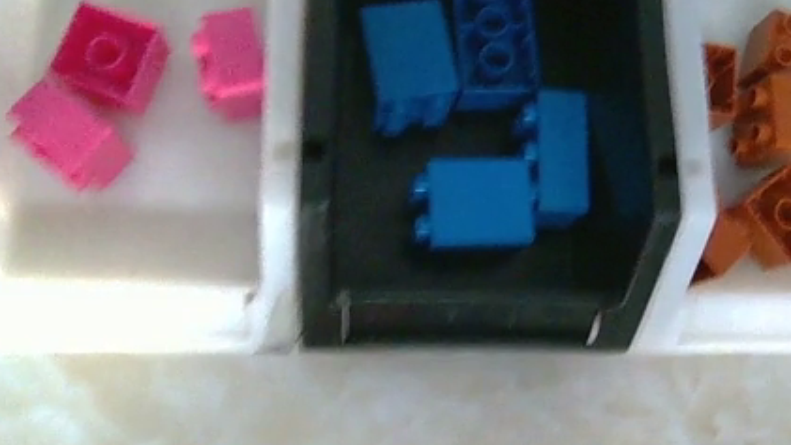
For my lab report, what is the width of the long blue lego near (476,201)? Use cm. 4.6 centimetres
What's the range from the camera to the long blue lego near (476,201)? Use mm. 272 millimetres
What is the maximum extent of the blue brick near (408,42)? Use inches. 1.8 inches
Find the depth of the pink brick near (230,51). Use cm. 27.2 centimetres
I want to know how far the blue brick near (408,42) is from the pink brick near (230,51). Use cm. 6.6 centimetres
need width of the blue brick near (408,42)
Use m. 0.031 metres
